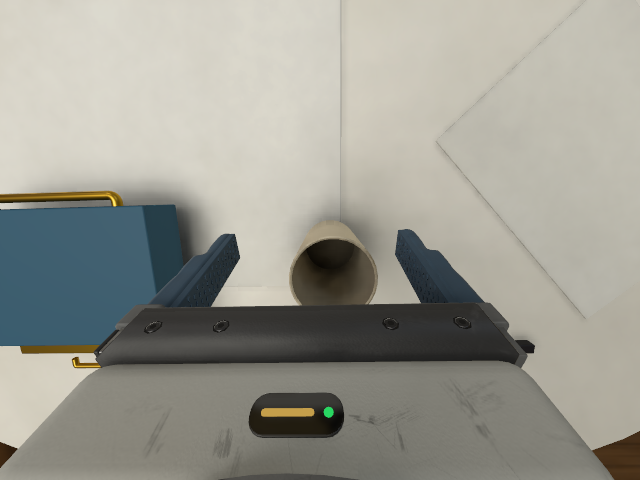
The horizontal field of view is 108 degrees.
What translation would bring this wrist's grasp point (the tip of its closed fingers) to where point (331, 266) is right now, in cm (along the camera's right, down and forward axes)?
(1.9, 3.4, 16.4)

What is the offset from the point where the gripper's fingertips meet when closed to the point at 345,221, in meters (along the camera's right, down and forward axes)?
(0.038, -0.028, 0.159)

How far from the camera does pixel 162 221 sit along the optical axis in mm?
271

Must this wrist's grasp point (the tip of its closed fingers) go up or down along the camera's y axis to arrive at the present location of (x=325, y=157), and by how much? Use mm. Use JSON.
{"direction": "up", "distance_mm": 111}

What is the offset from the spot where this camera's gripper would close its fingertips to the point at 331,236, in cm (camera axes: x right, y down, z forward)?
(1.1, -0.6, 1.8)

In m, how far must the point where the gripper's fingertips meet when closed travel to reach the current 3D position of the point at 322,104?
0.218

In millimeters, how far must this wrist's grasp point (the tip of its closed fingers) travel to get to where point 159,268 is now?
208

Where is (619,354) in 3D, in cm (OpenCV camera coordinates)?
(44.6, 17.0, 34.6)

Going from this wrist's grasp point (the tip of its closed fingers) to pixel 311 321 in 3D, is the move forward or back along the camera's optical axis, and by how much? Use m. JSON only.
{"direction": "back", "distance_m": 0.094}

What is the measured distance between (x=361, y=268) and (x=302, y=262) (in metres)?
0.067

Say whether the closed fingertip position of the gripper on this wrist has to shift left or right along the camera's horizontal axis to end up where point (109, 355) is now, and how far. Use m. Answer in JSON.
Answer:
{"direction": "left", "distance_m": 0.054}

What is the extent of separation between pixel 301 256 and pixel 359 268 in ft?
0.216

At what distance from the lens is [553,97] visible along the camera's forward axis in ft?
0.941

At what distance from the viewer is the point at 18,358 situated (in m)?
0.373

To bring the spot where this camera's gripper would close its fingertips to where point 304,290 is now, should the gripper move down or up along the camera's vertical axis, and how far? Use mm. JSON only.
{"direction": "down", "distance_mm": 45}

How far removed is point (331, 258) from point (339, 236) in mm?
147

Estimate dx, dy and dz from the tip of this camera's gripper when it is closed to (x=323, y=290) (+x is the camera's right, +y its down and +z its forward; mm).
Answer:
(6, 51, 86)

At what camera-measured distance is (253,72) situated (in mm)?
290

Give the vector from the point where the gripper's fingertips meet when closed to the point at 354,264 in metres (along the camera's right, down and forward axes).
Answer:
(0.045, 0.027, 0.125)

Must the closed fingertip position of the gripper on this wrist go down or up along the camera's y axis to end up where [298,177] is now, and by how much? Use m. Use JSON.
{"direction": "up", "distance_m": 0.086}
